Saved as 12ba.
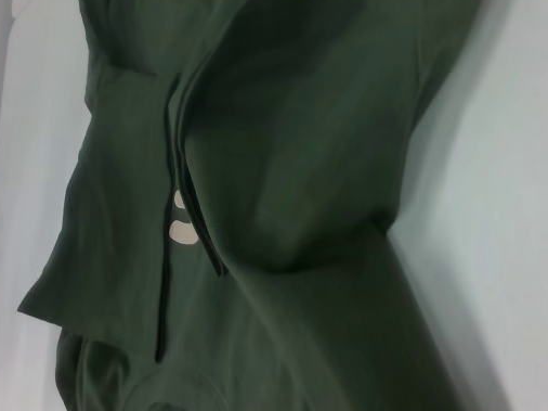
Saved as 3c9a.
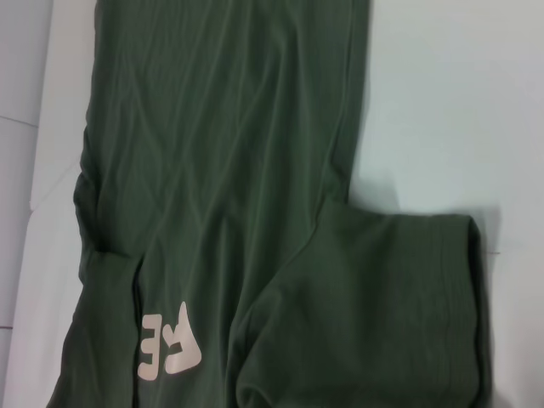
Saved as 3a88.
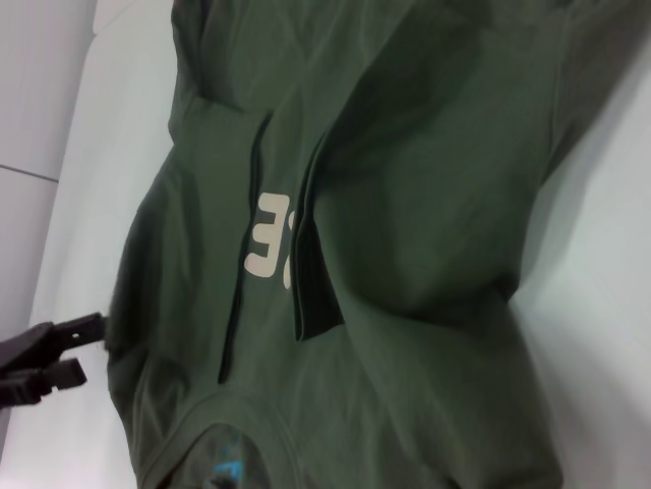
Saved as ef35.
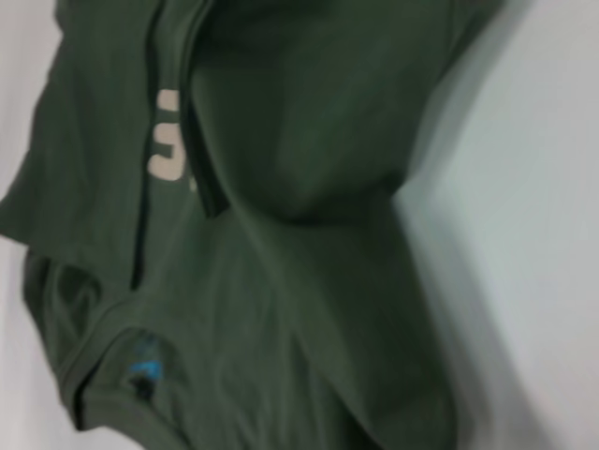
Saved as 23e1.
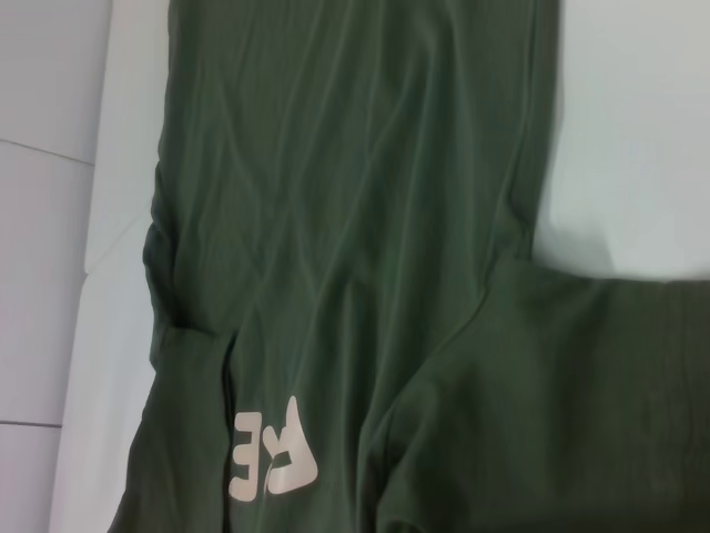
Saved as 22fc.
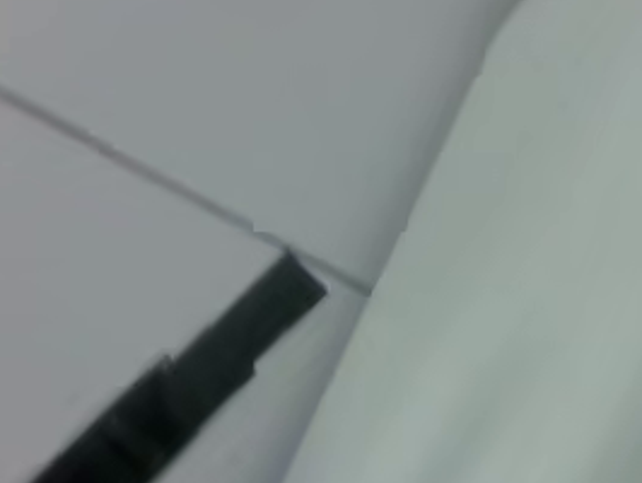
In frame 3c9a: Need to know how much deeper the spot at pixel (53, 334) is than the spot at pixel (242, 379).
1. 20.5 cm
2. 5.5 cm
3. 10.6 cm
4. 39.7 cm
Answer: 4
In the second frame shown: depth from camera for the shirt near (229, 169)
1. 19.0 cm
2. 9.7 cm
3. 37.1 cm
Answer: 3
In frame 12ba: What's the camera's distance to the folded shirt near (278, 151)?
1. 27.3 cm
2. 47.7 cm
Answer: 1
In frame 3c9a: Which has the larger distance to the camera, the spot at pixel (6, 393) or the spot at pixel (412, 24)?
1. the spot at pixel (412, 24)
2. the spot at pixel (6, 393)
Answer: 2
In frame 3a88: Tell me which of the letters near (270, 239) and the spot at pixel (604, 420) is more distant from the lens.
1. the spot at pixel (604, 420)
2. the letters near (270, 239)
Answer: 2
